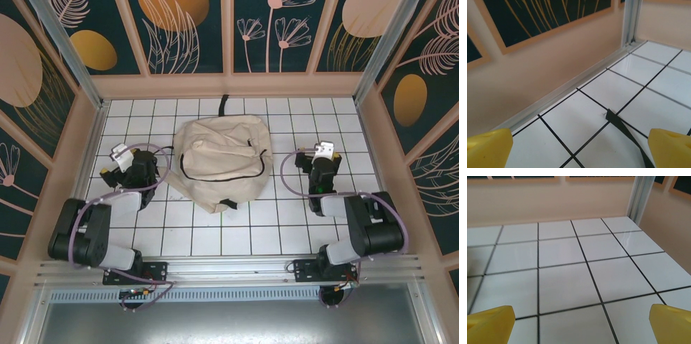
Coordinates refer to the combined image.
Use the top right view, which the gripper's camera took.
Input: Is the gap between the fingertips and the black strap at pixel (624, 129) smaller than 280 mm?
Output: Yep.
